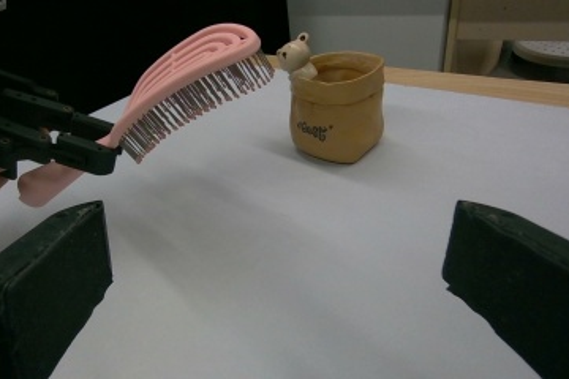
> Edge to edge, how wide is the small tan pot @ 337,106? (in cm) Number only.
7.5
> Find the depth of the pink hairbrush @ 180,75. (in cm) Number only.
19.8
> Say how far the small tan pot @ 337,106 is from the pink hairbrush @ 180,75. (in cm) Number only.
13.2
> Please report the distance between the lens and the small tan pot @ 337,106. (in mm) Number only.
270
